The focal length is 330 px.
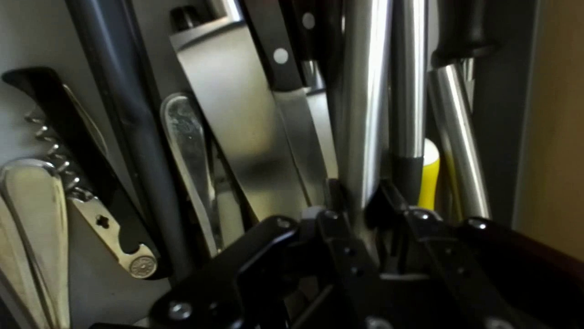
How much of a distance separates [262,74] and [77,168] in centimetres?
10.2

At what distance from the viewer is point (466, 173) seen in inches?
8.35

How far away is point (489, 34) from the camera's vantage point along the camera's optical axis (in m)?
0.200

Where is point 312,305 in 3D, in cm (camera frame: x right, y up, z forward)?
(0.5, -3.6, 8.6)

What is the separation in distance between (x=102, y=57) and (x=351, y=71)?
4.16 inches

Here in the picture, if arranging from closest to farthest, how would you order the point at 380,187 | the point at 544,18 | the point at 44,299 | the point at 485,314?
1. the point at 485,314
2. the point at 380,187
3. the point at 44,299
4. the point at 544,18

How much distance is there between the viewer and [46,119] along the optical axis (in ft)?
0.507

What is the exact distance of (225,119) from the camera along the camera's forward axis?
0.169 metres

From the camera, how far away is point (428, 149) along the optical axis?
8.23 inches

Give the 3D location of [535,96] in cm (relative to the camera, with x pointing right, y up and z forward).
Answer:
(15.5, 4.5, 21.6)

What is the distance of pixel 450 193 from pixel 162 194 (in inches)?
7.14

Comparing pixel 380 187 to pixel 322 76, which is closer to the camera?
pixel 380 187

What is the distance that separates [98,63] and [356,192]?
0.127 metres

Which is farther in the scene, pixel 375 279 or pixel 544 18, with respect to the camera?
pixel 544 18

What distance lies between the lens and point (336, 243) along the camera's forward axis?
101mm

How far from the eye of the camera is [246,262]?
99mm

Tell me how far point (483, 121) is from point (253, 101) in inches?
6.04

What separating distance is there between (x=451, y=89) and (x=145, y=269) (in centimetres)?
20.9

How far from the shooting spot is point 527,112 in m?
0.206

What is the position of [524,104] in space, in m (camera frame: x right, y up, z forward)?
(0.141, 0.037, 0.205)

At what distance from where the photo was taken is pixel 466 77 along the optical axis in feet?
0.692

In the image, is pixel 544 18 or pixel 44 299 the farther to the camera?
pixel 544 18

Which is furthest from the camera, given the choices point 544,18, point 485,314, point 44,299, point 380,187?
point 544,18
